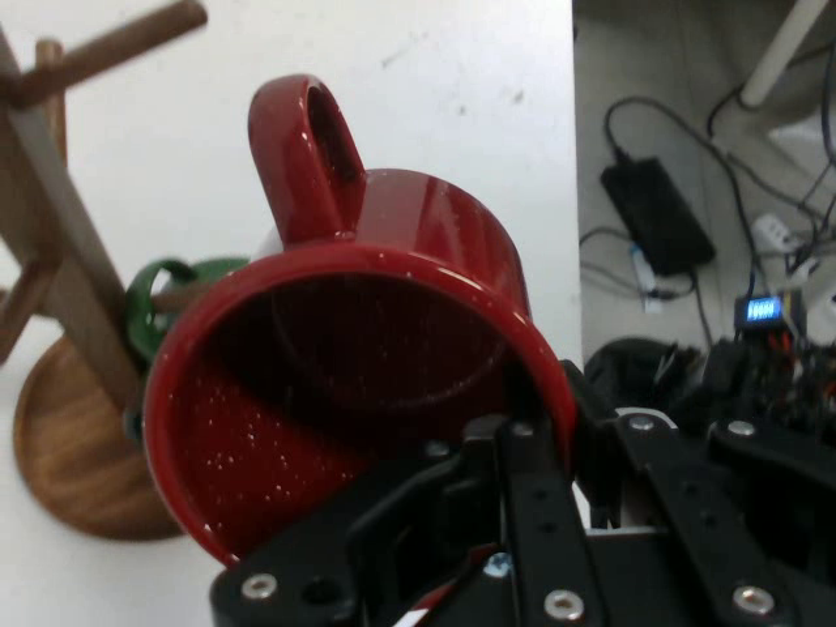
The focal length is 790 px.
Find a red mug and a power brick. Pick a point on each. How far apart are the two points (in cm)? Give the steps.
Red mug: at (365, 379), depth ≈ 23.3 cm
Power brick: at (660, 214), depth ≈ 115.8 cm
Difference across the image ≈ 40.2 cm
Depth difference = 115.8 − 23.3 = 92.5 cm
Total distance = √(difference across the image² + depth difference²) = √(40.2² + 92.5²) = 100.9 cm
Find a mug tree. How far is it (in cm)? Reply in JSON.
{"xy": [59, 250], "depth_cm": 26.7}
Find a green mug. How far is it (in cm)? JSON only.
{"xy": [140, 311], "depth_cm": 32.0}
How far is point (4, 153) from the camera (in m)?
0.226
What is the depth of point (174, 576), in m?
0.409
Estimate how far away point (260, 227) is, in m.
0.514
